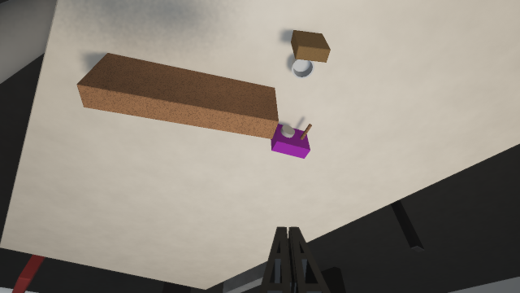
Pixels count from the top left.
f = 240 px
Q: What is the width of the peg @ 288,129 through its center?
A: About 0.024 m
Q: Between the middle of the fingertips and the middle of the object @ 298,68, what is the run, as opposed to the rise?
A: About 0.066 m
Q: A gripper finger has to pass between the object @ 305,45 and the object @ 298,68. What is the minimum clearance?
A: About 0.011 m
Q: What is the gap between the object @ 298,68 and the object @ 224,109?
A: About 0.040 m
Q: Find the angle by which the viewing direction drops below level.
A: About 45 degrees
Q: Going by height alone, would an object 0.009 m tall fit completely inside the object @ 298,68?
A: Yep
